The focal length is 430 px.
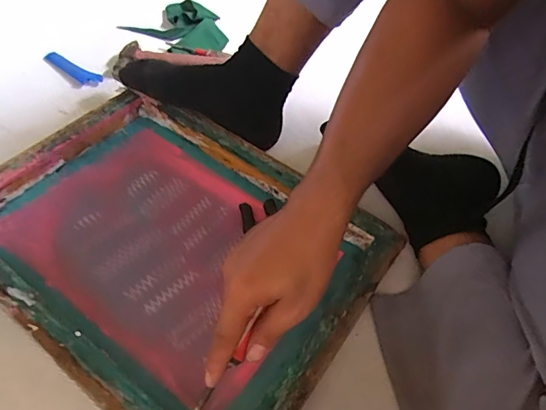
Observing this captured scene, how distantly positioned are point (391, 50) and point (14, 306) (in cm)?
42.2

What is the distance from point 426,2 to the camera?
35.3 cm

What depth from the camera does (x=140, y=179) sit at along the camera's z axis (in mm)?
570

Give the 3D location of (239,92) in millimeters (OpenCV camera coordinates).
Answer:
(-47, -154, 594)

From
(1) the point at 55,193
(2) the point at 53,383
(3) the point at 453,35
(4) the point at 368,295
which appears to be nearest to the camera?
(3) the point at 453,35

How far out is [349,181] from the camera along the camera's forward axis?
356 millimetres

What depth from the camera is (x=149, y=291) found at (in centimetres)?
47.8

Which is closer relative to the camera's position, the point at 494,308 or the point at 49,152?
the point at 494,308

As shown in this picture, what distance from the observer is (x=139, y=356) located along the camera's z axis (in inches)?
16.61

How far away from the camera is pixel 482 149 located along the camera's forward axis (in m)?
0.637

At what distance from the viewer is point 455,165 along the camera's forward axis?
0.569m

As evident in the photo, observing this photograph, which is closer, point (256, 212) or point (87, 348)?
point (87, 348)

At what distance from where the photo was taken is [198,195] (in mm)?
568

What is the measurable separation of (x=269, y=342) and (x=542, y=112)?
0.369m

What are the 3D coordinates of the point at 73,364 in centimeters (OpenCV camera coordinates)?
(-18.8, 14.9, 38.7)

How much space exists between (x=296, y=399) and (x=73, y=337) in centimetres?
21.9

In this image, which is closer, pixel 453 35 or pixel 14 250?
pixel 453 35

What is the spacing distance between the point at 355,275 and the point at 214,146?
0.257 meters

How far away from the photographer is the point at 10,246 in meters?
0.482

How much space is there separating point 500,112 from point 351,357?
33.0 cm

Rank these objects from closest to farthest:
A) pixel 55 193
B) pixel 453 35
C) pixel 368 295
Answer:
pixel 453 35, pixel 368 295, pixel 55 193

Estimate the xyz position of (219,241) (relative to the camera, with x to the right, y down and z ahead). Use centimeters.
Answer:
(-6.7, 4.5, 52.6)

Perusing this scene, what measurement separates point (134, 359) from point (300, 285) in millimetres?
198
